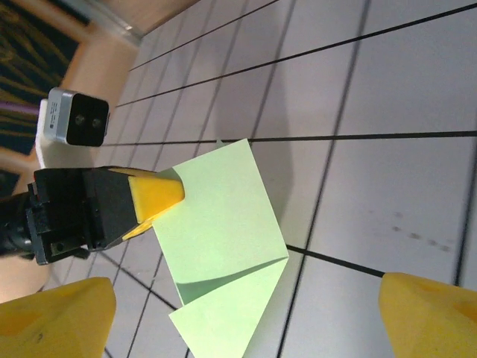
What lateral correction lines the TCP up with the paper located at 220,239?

1.5 centimeters left

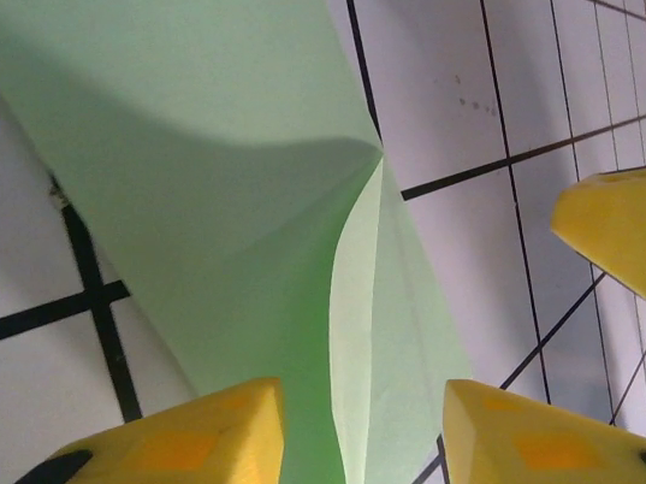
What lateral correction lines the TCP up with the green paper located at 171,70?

4.5 centimeters left

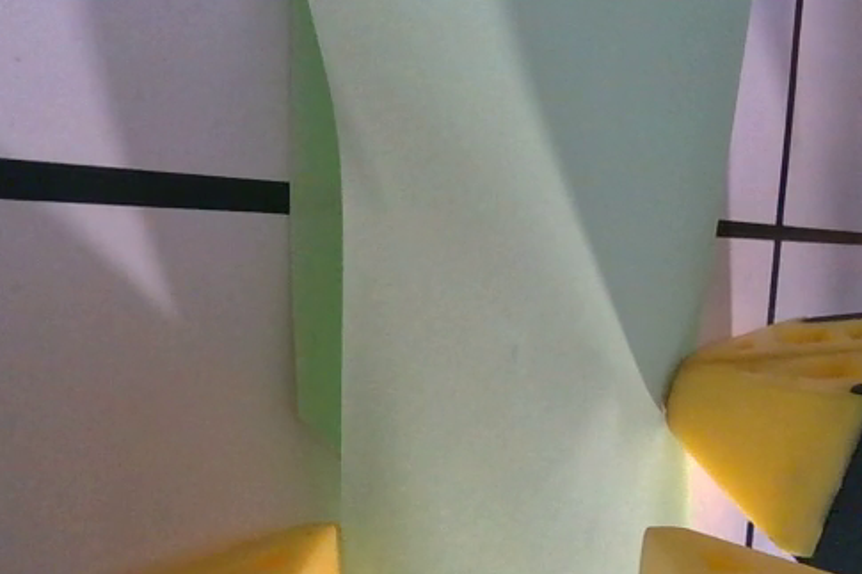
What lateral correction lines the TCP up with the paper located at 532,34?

0.7 centimeters right

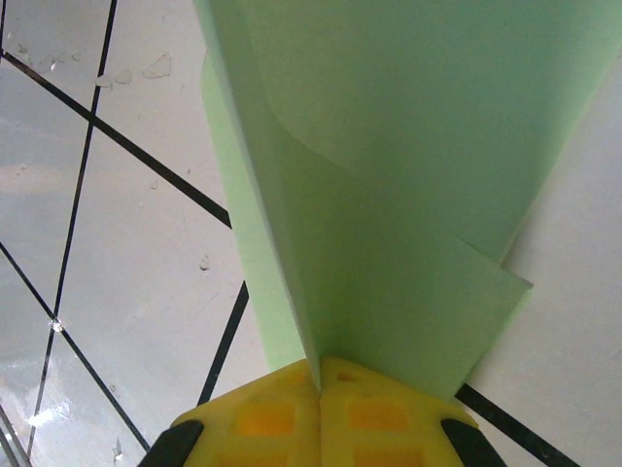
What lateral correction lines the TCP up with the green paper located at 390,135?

1.5 centimeters right

